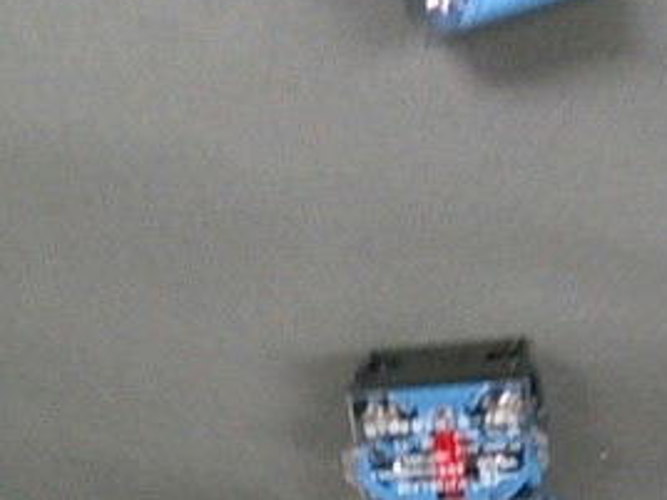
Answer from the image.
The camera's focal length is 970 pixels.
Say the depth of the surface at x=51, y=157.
about 19.8cm
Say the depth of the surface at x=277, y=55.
about 18.6cm
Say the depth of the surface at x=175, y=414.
about 20.4cm
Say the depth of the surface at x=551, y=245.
about 18.3cm
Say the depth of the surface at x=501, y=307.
about 18.7cm
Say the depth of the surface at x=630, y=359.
about 18.4cm
